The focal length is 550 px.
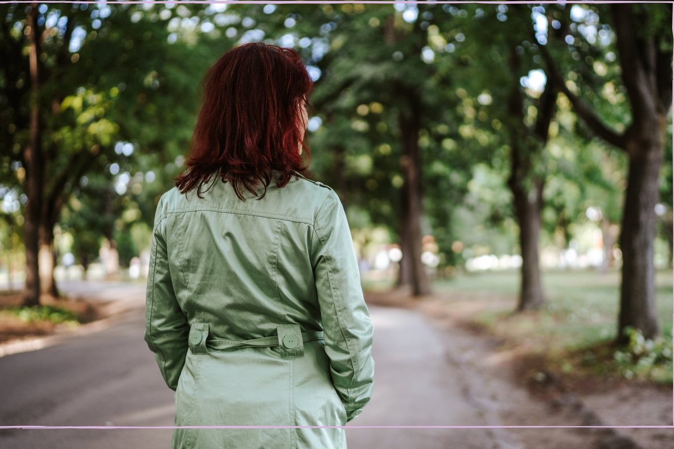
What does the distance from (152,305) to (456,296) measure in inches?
658

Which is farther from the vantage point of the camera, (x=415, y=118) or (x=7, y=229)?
(x=7, y=229)

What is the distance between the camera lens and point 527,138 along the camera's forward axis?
420 inches

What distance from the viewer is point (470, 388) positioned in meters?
6.54

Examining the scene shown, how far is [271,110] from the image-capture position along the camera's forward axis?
159 cm

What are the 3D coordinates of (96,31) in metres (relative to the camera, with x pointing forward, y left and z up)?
(10.65, 4.68, 3.76)

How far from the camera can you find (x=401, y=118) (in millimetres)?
18527

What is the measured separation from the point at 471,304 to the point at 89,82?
1095 centimetres

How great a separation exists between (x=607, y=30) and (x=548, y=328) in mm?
5011

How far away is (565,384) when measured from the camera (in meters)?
6.40

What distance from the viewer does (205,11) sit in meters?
11.3

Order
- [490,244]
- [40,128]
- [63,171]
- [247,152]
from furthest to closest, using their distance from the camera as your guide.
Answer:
[490,244] > [63,171] > [40,128] > [247,152]

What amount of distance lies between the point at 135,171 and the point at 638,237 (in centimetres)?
1758

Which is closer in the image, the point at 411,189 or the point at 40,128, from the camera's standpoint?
the point at 40,128

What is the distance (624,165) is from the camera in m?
17.2

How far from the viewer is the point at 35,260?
13.0 m

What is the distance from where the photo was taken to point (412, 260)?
59.6 ft

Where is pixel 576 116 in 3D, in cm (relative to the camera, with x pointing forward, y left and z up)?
(1067, -461, 207)

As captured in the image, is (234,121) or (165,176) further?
(165,176)

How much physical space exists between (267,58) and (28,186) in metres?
14.0

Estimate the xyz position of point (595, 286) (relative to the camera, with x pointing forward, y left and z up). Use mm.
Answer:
(19539, -9107, -2186)

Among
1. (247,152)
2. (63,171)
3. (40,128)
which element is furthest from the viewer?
(63,171)

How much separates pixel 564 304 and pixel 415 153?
7.82 metres
